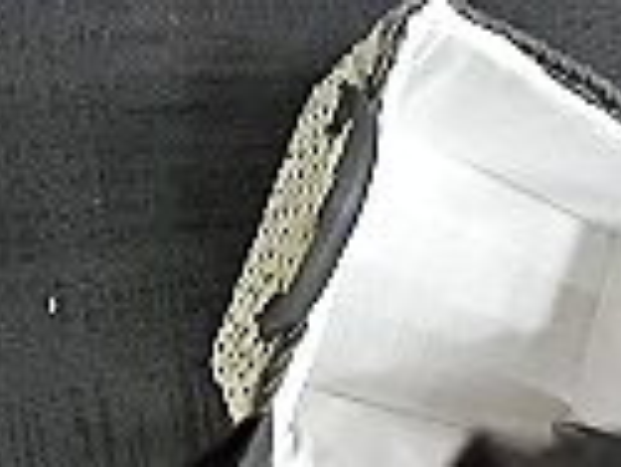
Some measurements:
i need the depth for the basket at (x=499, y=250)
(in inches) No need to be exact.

roughly 18 in

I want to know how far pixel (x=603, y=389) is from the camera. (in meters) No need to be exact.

roughly 0.43 m

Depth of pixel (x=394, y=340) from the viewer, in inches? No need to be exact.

roughly 16 in

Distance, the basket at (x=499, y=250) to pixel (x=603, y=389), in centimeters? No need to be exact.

roughly 17 cm

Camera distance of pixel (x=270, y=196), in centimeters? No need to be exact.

roughly 39 cm

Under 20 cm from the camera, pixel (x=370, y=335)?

no

